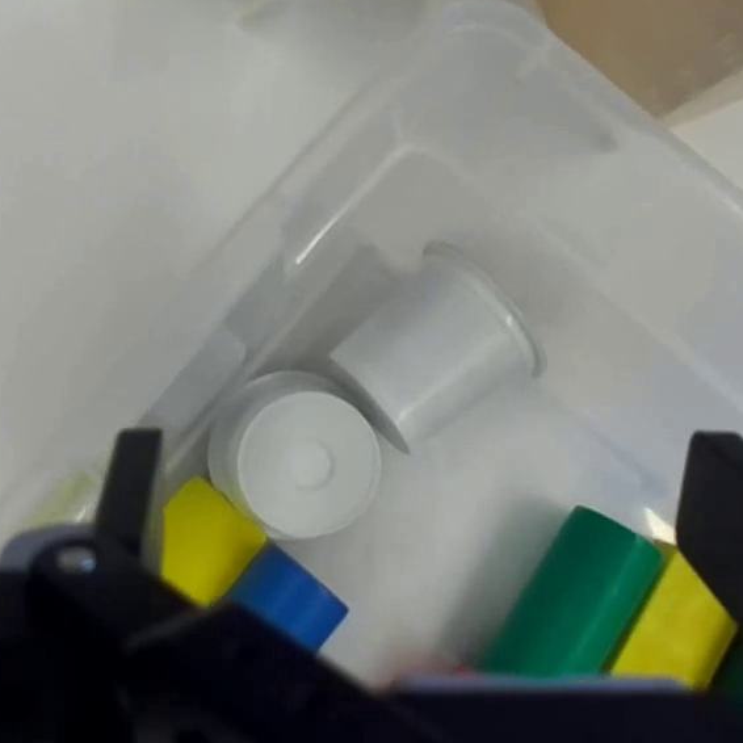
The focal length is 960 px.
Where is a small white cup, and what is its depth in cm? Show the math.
Position in the image: (439, 345)
Edge pixels: (391, 296), (473, 404)
Size in the image = √((473 − 391)² + (404 − 296)²) = 136 px
Physical size ≈ 3.8 cm
Depth = focal length × physical size ÷ size in the image = 960 × 3.8 ÷ 136 = 26.8 cm
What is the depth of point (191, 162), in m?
0.31
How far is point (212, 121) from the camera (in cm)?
31.1
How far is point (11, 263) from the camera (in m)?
0.30
